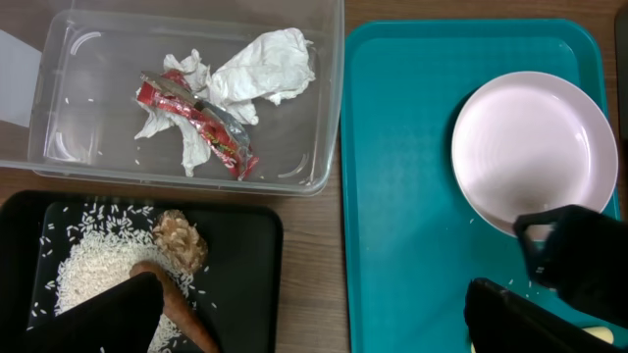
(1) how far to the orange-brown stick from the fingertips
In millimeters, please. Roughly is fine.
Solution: 275 mm.
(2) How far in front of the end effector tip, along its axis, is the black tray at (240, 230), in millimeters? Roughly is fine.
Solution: 213 mm.
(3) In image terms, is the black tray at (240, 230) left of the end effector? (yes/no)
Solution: Yes.
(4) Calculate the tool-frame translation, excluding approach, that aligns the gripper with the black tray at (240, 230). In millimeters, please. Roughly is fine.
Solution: Left by 80 mm, down by 131 mm.
